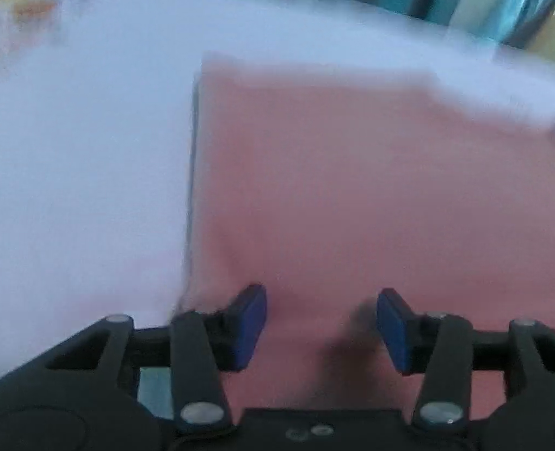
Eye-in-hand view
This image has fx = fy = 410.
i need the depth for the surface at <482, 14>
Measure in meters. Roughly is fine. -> 1.20 meters.
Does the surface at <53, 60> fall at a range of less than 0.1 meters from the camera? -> No.
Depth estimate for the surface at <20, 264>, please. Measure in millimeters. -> 146 millimeters.
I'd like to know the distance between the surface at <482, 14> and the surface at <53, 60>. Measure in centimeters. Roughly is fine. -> 146 centimeters.
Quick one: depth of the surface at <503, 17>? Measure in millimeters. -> 1128 millimeters.
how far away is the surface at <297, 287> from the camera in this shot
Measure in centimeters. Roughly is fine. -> 16 centimeters.
